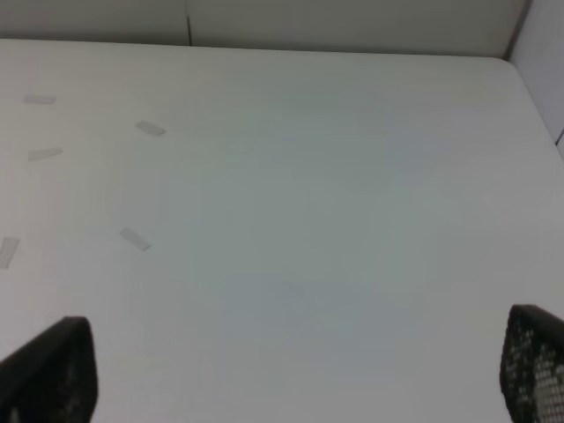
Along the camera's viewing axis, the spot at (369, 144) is 57.1 cm out.
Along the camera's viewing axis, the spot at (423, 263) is 46.6 cm out.
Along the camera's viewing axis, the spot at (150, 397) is 37.3 cm out.
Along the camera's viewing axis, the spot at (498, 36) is 69.0 cm out.
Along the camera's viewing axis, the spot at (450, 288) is 44.9 cm out.
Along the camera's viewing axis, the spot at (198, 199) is 50.2 cm out.
